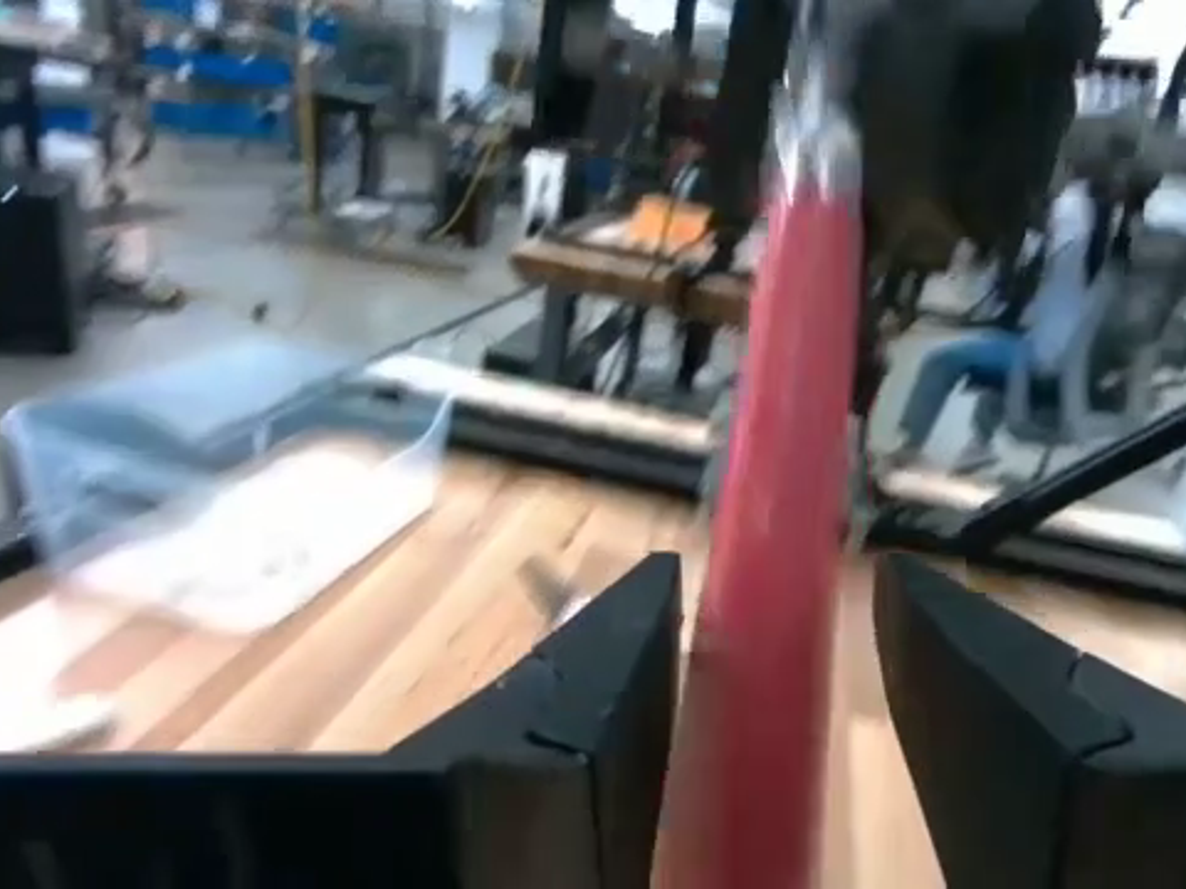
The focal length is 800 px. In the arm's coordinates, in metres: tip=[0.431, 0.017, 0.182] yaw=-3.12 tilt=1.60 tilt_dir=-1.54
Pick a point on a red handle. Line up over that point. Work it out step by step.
Red handle: at (772, 495)
Where the gripper would land: (788, 590)
Offset right in the picture ≈ -0.005 m
Offset up in the picture ≈ -0.003 m
Picture right, in the arm's axes = (cos(yaw), sin(yaw)) = (cos(-3.12), sin(-3.12)) = (-1.000, -0.022)
Picture up, in the arm's axes = (-sin(yaw), cos(yaw)) = (0.022, -1.000)
Move = offset right * picture right + offset up * picture up = -0.005 * (-1.000, -0.022) + (-0.003) * (0.022, -1.000) = (0.005, 0.003) m
Goal = tip + move = (0.431, 0.017) + (0.005, 0.003) = (0.436, 0.020) m
Distance to move = sqrt(0.005^2 + 0.003^2) = 0.006 m
Lined up before the move (within 0.02 m)? 0.006 < 0.02, so yes
